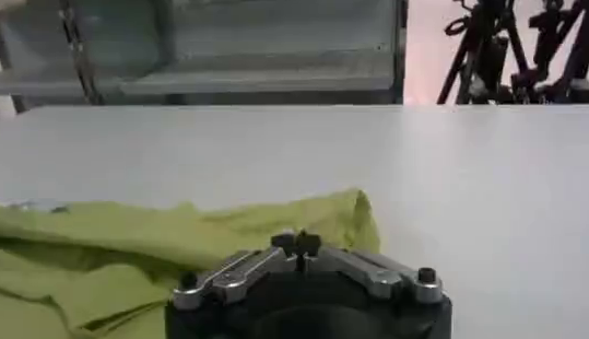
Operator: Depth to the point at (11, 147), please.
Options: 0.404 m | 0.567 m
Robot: 0.567 m
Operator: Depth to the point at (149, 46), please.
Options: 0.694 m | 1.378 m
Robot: 1.378 m
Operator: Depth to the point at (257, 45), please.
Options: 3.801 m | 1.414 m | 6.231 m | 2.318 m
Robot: 1.414 m
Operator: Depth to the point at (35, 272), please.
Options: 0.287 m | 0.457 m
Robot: 0.287 m
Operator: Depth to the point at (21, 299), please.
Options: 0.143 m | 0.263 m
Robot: 0.263 m
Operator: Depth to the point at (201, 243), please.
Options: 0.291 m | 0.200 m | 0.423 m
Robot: 0.291 m
